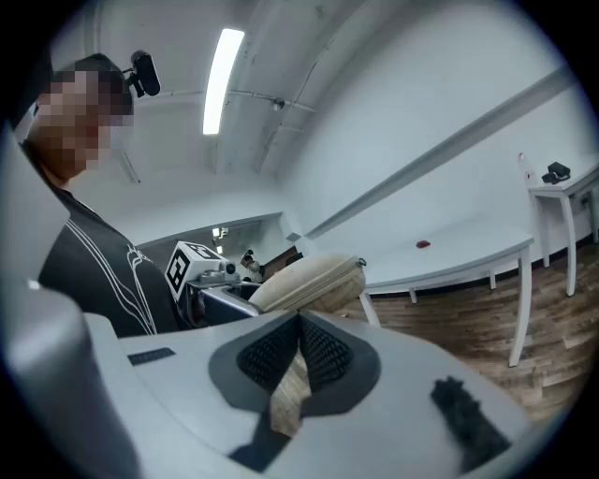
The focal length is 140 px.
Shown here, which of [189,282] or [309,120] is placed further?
[309,120]

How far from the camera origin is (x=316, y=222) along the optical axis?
236.5cm

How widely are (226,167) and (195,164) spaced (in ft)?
1.931

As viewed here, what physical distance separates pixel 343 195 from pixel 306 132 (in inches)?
49.50

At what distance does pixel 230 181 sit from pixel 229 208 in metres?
0.563

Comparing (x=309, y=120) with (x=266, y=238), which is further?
(x=266, y=238)

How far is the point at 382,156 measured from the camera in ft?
4.233

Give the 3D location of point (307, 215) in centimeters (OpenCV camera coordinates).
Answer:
(12.5, -39.9, 251.2)

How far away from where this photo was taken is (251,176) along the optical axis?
2637 millimetres

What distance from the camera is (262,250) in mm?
4868

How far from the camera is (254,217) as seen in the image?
2.455 m

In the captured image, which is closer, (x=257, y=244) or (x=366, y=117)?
(x=366, y=117)

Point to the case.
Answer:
(304,284)

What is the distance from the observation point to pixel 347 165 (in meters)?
1.648

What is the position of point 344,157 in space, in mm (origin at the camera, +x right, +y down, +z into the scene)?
(574, -1039, 1644)

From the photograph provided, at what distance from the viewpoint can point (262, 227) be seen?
4353mm

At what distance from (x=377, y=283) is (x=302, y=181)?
209.9 cm

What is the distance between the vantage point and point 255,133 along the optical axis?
6.602ft
